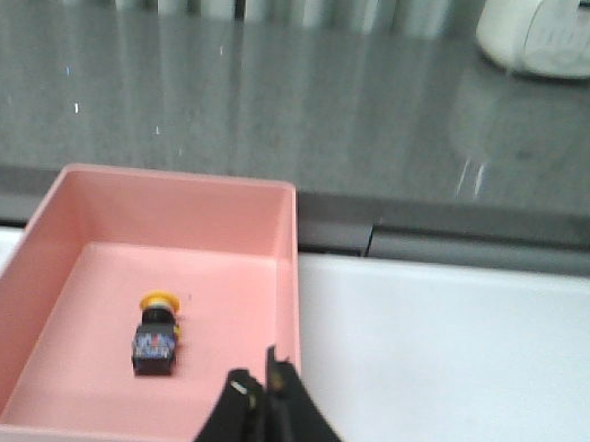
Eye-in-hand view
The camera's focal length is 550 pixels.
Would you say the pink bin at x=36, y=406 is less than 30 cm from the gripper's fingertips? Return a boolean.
False
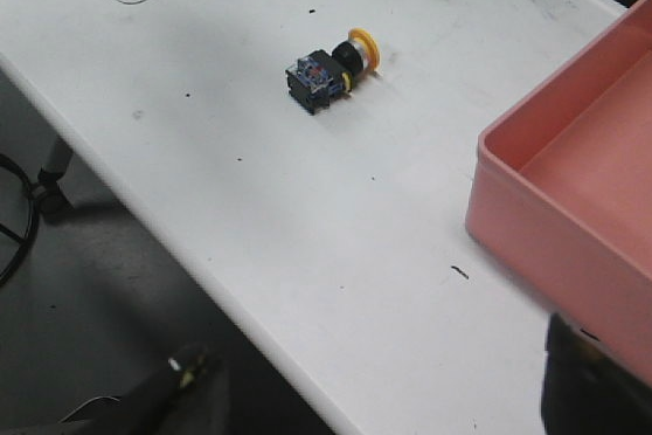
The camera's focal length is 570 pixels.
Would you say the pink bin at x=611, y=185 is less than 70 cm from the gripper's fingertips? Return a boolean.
True
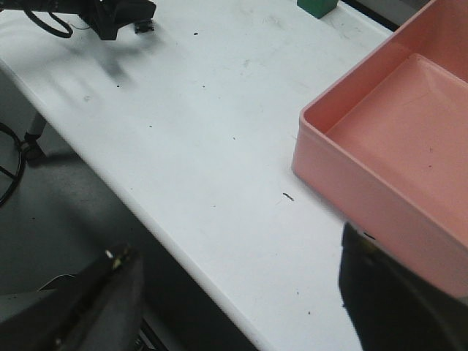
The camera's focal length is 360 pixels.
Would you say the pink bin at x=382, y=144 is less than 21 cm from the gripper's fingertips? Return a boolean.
False
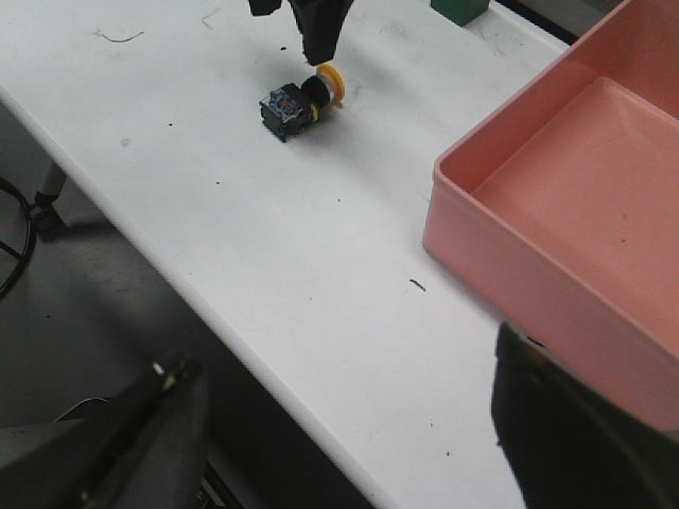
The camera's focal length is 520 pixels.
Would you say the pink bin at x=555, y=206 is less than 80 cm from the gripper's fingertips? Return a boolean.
True
